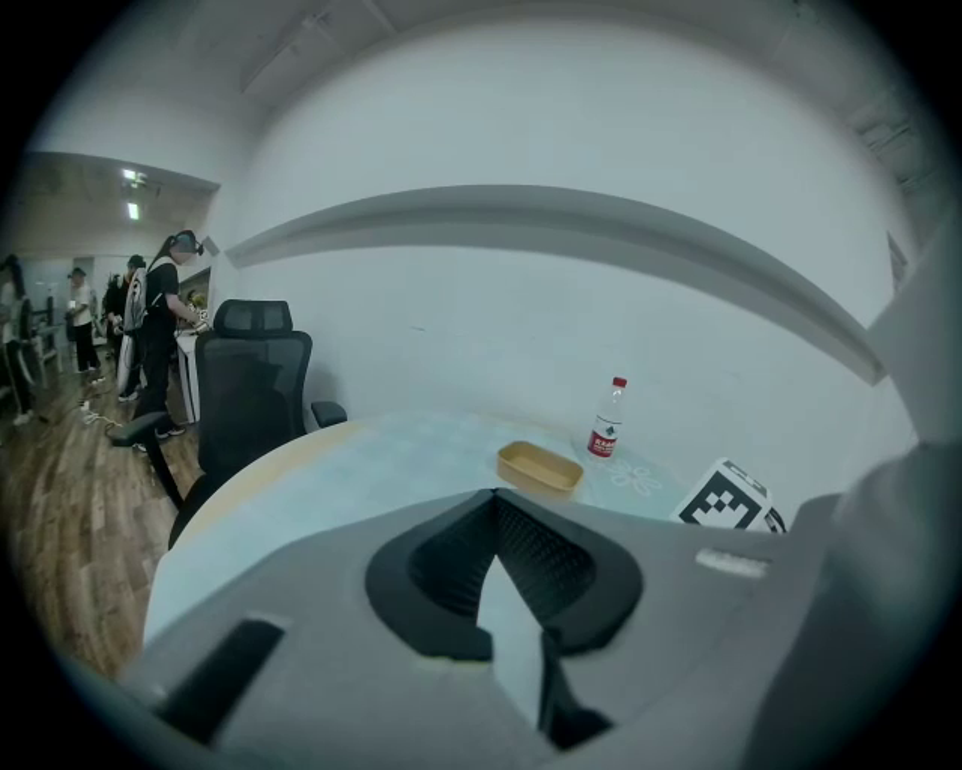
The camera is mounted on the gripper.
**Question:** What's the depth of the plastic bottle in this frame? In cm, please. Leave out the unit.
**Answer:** 49

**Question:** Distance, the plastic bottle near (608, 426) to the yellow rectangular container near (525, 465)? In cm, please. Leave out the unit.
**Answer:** 22

